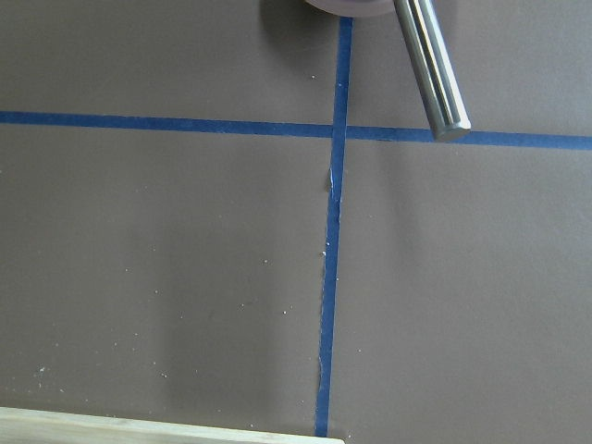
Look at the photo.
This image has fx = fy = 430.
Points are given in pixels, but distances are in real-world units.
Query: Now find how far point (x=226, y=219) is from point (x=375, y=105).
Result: 147 millimeters
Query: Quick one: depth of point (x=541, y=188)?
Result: 328 millimeters
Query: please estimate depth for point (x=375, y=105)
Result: 334 millimeters
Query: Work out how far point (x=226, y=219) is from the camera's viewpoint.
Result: 342 millimeters
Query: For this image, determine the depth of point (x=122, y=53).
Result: 343 millimeters
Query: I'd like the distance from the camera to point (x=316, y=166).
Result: 337 millimeters
